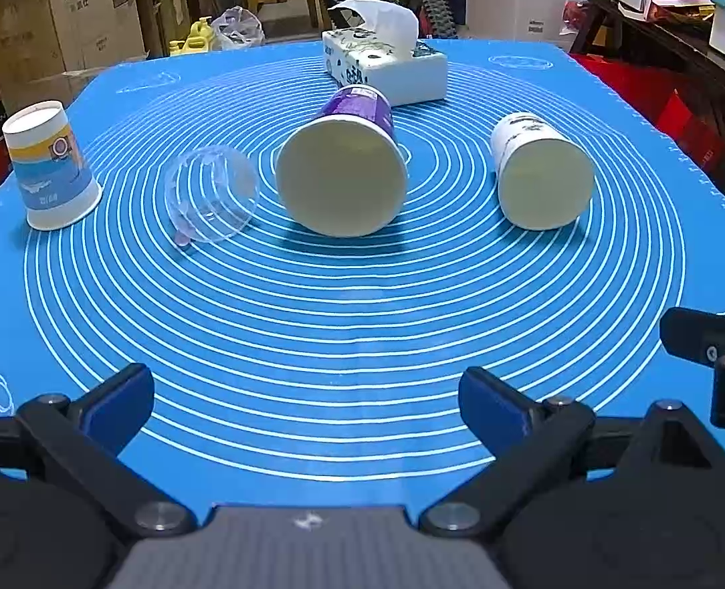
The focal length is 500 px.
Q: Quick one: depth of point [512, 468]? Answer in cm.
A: ~7.5 cm
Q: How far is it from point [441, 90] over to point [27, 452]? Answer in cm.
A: ~49.0 cm
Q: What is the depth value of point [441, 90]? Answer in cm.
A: ~47.9 cm
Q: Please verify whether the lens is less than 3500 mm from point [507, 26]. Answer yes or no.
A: yes
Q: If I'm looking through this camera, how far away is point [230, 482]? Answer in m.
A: ~0.206 m
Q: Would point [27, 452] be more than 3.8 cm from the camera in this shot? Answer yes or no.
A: yes
